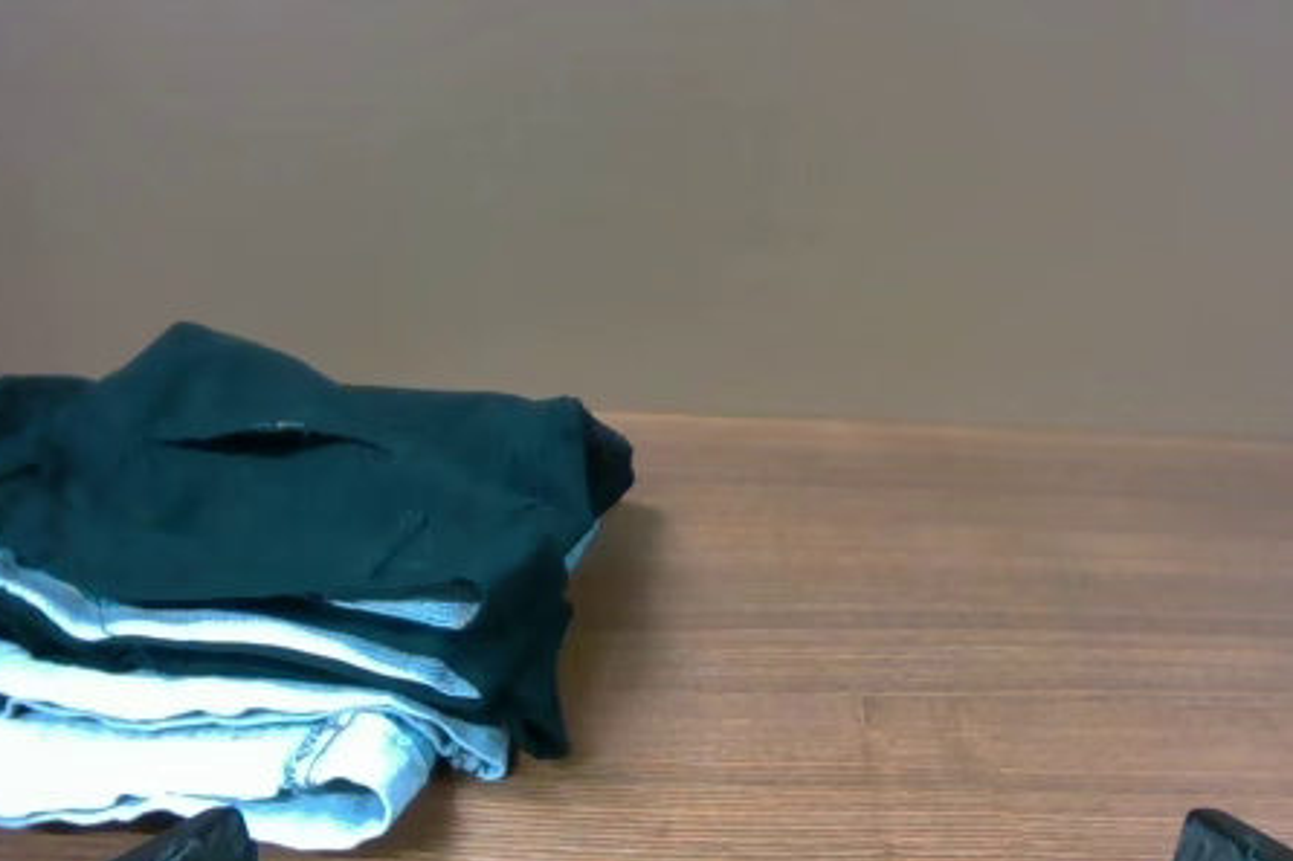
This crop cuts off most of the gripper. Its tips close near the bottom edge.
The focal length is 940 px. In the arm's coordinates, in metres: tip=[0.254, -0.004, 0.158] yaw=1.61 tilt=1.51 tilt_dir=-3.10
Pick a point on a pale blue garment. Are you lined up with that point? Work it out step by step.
Pale blue garment: at (114, 740)
Spot straight below the gripper: below the picture
Offset right in the picture ≈ -0.188 m
Offset up in the picture ≈ 0.160 m
Picture right, in the arm's axes = (cos(yaw), sin(yaw)) = (cos(1.61), sin(1.61)) = (-0.039, 0.999)
Picture up, in the arm's axes = (-sin(yaw), cos(yaw)) = (-0.999, -0.039)
Move = offset right · picture right + offset up · picture up = -0.188 · (-0.039, 0.999) + 0.160 · (-0.999, -0.039) = (-0.153, -0.194) m
Target = tip + move = (0.254, -0.004) + (-0.153, -0.194) = (0.101, -0.198) m
Distance to move = √((-0.153)² + (-0.194)²) = 0.247 m
Lined up (within 0.02 m)? 0.247 ≥ 0.02, so no
